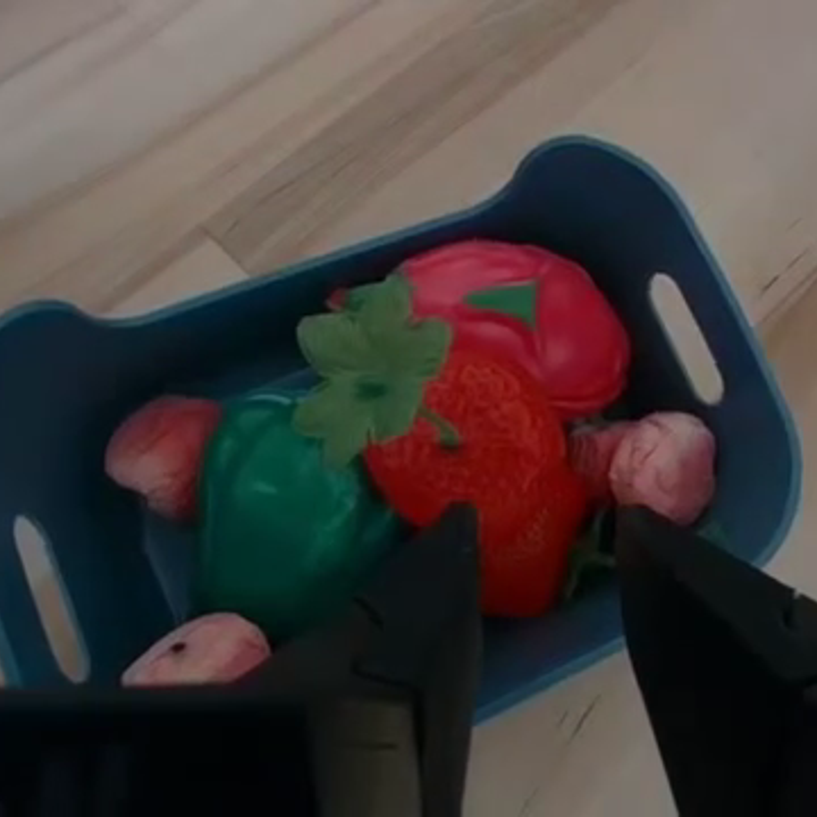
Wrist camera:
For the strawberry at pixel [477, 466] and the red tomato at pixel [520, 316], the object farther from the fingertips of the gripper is the red tomato.
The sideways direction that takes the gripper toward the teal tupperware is right.
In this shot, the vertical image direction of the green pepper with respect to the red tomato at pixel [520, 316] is down.
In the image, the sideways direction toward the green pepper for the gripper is left.
